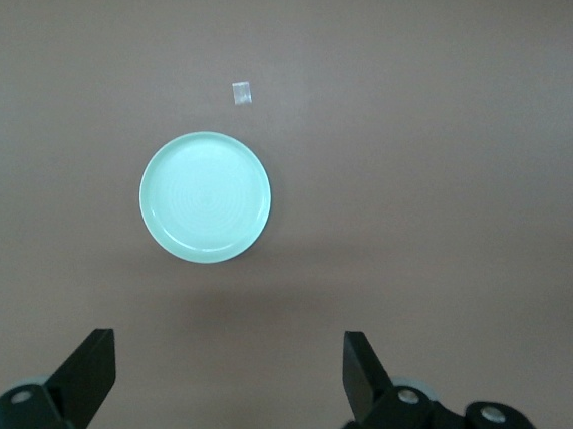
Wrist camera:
Input: Before I do anything, I need to know how wide the green plate @ x=205, y=197 is. Report lengths in cm.
Output: 18.7
Input: How far does the camera sit from the green plate @ x=205, y=197 in cm?
Output: 55.9
